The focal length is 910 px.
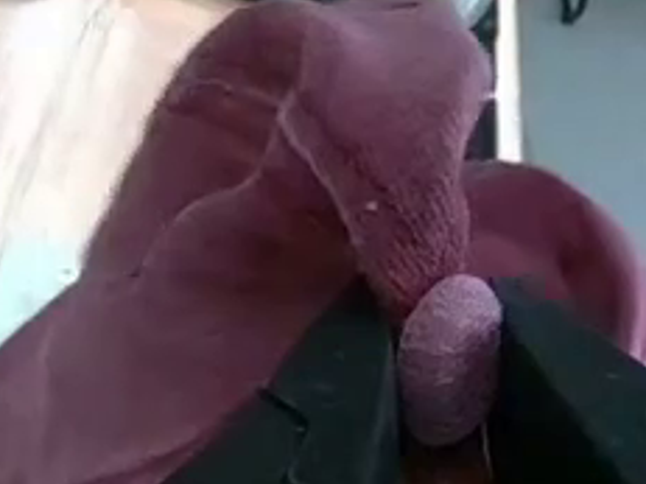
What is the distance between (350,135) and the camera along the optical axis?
110 millimetres

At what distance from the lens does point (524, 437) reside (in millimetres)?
82

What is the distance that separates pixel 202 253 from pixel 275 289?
0.01 metres

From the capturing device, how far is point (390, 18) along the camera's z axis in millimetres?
124

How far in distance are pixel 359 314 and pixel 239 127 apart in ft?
0.20

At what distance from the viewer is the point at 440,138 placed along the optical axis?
0.349 ft

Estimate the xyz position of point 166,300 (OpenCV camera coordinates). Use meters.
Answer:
(-0.024, 0.009, 0.141)

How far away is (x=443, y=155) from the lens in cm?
10.6

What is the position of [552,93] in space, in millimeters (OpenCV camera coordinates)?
(485, -313, 1866)

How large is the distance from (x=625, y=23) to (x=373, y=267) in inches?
83.67

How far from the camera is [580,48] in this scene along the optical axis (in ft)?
6.41

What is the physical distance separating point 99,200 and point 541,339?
0.43m

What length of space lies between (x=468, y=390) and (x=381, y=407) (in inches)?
0.83

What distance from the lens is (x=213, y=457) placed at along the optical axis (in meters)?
0.07

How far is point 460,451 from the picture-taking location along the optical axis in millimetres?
96

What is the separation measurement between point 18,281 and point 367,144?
388 millimetres

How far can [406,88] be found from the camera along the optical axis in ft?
0.36

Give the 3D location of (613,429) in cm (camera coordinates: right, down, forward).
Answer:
(2.2, 1.4, 6.8)
